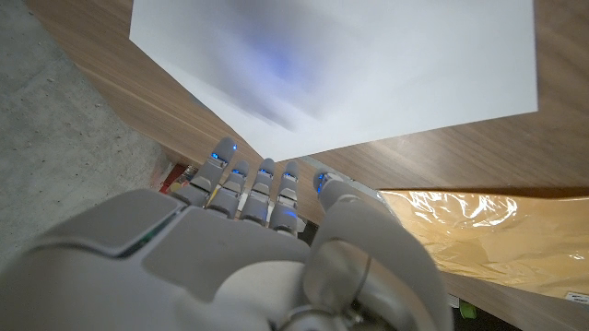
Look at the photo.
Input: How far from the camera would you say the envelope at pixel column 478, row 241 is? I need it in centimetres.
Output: 25.7
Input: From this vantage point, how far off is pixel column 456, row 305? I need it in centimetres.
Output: 68.5
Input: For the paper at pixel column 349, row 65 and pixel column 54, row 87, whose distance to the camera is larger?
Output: pixel column 54, row 87
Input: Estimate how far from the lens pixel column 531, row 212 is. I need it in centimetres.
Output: 18.5
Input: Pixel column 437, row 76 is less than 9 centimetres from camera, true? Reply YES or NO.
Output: NO
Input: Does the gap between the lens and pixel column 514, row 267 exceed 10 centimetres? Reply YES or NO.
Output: YES
